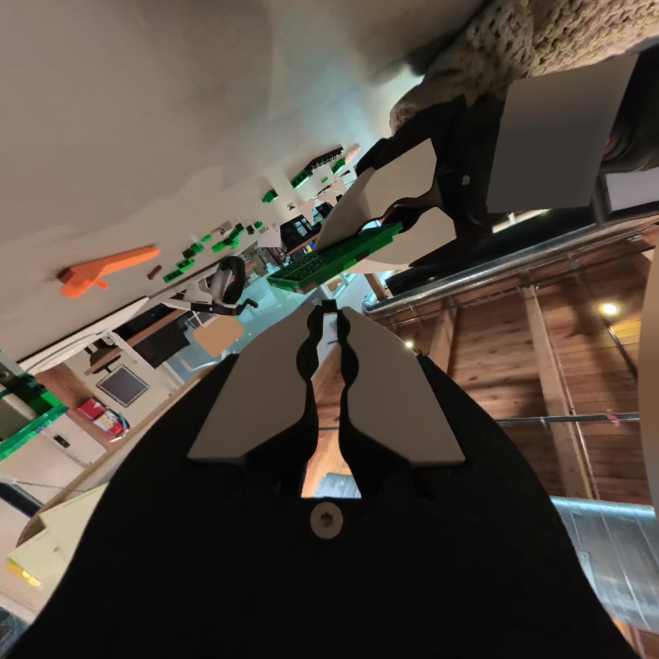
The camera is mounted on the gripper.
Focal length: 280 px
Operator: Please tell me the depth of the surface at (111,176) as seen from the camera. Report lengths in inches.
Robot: About 4.1 inches from the camera.
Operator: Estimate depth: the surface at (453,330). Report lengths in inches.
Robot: The camera is 189.1 inches from the surface at (453,330).
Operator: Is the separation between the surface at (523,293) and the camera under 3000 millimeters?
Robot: No
